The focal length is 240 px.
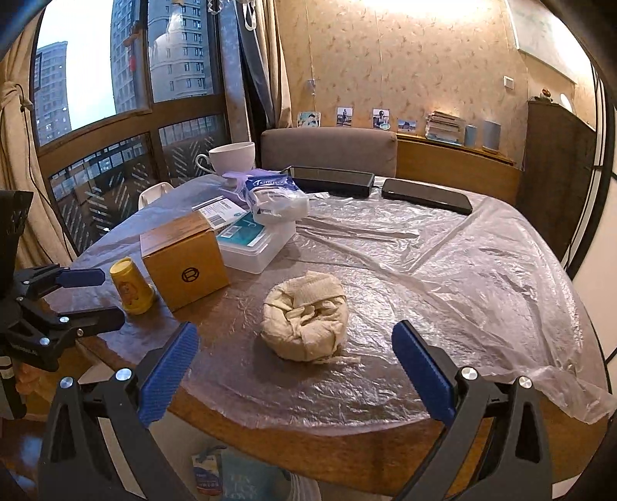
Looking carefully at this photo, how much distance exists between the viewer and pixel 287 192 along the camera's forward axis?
0.725 feet

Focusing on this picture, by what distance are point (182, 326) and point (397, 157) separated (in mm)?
1644

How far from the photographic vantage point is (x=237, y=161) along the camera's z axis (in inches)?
14.83

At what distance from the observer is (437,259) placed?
0.656 ft

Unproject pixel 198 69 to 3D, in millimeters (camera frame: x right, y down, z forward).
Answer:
(-686, -1325, 1148)

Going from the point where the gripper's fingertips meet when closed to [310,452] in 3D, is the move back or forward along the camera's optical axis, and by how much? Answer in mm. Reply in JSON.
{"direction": "back", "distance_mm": 39}

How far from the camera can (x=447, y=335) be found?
0.134 metres

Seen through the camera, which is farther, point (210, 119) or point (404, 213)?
point (210, 119)

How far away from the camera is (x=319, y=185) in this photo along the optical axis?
350 mm

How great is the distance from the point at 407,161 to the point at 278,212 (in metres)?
1.522

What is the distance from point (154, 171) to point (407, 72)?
180.4cm

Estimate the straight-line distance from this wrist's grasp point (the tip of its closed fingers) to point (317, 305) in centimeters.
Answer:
1.9

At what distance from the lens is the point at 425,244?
221 mm

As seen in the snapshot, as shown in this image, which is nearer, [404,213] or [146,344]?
[146,344]

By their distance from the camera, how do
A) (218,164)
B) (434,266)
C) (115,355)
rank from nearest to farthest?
(115,355), (434,266), (218,164)

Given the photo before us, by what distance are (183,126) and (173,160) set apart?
235 mm

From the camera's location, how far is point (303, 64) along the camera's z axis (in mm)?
1362

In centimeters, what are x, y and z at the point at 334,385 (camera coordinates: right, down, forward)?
(2.1, 7.2, 12.0)

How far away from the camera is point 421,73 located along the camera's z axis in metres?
1.103

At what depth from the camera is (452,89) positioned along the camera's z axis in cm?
107.3

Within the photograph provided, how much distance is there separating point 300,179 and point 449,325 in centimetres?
29.8

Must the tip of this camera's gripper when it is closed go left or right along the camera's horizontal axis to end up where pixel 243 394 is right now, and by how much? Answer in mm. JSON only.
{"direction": "left", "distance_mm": 32}

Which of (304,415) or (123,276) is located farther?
(123,276)

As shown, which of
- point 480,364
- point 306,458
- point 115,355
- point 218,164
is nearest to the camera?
point 306,458

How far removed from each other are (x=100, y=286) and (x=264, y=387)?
0.229 m

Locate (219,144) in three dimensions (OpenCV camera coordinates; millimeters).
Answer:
(-592, -878, 1602)

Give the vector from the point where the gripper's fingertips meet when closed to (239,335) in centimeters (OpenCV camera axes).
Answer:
(-4.1, 1.6, 2.6)
